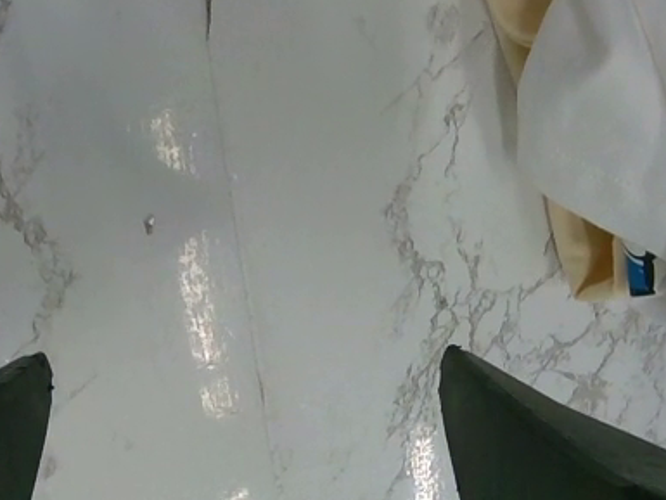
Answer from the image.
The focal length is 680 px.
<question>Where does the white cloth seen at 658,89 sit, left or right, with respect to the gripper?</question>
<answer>Right.</answer>
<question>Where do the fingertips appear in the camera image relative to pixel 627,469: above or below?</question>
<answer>Above.</answer>
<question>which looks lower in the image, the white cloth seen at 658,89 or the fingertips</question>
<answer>The fingertips.</answer>
